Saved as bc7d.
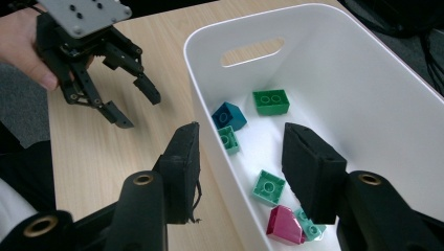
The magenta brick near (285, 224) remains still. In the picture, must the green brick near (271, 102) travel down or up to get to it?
down
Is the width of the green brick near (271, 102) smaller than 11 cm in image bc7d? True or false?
true
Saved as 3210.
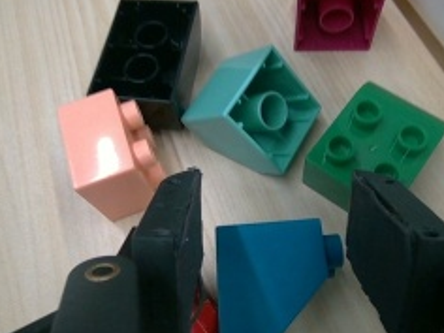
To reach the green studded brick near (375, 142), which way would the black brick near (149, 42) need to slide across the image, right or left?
right
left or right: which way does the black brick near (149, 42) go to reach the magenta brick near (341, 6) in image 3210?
right
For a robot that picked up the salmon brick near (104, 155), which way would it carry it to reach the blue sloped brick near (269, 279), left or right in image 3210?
right
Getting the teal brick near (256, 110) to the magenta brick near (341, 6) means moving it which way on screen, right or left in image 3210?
right
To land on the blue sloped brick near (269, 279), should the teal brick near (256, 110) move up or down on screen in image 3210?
down
